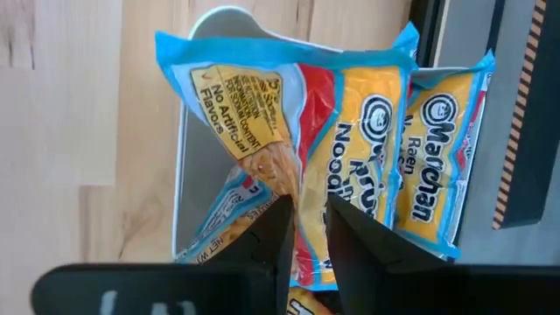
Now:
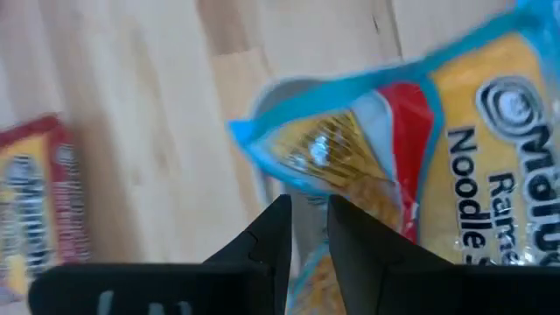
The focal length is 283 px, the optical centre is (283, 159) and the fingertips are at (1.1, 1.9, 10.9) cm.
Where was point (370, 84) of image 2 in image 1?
[298, 56]
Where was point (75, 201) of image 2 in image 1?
out of view
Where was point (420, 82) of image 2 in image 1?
[334, 74]
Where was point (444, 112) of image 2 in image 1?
[341, 107]
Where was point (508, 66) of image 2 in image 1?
[386, 89]
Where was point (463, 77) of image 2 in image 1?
[360, 84]
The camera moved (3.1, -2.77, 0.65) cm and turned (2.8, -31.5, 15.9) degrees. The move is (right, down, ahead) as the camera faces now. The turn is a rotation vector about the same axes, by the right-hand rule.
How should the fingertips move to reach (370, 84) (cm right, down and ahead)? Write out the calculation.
Same point in image 1: (298, 56)
Lens distortion: small
Corrected for the turn = (298, 56) rotated by (-2.8, 31.5, -15.9) degrees = (438, 31)
Parallax in x = 438 - 370 = 68 px
Pixels from centre = 438 - 283 = 155 px
Depth = (focal length · move right - pixels from centre · move ahead) / parallax = (283 · 3.1 - 155 · 0.65) / 68 = (877.3 - 100.75) / 68 = 776.55 / 68 = 11.4 cm
Right of the camera = (x - centre x) · depth / focal length = (370 - 283) · 11.4 / 283 = 3.5 cm
Down from the camera = (y - centre y) · depth / focal length = (84 - 159) · 11.4 / 283 = -3.0 cm
Offset = (right, down, depth) - fingertips = (3.5, -3.0, 11.4) - (1.1, 1.9, 10.9) = (2.4, -4.9, 0.5) cm
Is that point where the fingertips would close? no
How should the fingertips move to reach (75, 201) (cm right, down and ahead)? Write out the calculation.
Same point in image 1: out of view, so can't triangulate
Depth ≈ 21.2 cm
Right of the camera ≈ -15.8 cm
Down from the camera ≈ 3.2 cm
Offset = (right, down, depth) - fingertips = (-15.8, 3.2, 21.2) - (1.1, 1.9, 10.9) = (-16.9, 1.3, 10.3) cm
Is that point where the fingertips would close? no
